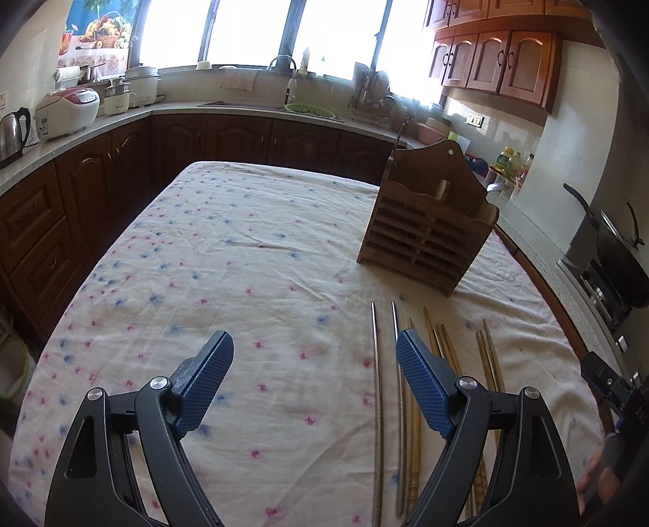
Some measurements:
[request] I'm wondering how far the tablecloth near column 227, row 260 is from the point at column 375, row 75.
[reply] I get 1.603 m.
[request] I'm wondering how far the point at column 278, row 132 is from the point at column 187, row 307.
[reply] I get 1.176 m.
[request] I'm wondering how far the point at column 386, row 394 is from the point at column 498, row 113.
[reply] I get 1.707 m.
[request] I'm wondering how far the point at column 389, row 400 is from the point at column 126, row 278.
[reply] I get 0.287 m.
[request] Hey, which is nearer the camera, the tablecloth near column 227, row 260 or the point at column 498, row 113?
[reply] The tablecloth near column 227, row 260 is nearer the lens.
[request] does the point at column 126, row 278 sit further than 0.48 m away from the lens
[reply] No
